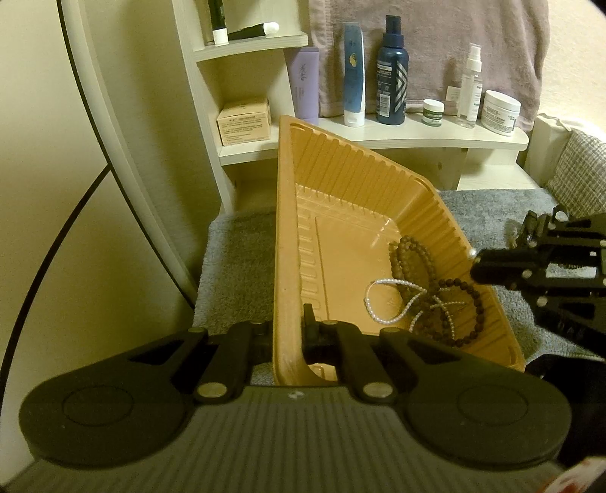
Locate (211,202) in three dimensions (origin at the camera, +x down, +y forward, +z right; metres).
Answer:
(-0.069, 0.491, -0.154)

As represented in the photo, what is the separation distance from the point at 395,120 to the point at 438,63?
0.399ft

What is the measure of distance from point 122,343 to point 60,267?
0.501ft

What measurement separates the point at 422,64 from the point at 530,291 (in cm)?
33.4

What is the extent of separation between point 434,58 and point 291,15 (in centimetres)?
20.7

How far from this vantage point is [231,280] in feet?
0.991

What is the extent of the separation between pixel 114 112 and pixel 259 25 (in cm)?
23.3

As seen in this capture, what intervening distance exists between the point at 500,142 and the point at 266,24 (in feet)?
1.157

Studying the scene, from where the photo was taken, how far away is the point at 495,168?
17.38 inches

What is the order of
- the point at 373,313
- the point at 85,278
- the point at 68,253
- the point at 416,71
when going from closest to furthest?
the point at 373,313, the point at 68,253, the point at 85,278, the point at 416,71

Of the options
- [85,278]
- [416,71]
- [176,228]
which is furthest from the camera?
[176,228]

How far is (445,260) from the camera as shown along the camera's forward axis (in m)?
0.267

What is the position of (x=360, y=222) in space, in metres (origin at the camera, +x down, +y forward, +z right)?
(-0.021, 0.310, 0.070)

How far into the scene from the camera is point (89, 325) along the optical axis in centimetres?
26.5

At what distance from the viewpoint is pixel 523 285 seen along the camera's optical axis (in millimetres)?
138

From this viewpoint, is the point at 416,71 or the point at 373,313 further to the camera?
the point at 416,71

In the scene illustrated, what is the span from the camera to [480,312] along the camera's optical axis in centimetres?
19.9

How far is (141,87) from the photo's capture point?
0.319 m

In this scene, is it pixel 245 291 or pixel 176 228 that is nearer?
pixel 245 291

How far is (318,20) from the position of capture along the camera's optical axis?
268 mm

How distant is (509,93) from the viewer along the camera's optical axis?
0.329m

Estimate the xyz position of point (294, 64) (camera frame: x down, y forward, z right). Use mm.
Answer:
(-202, 279, -3)

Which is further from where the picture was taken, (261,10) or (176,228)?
(176,228)
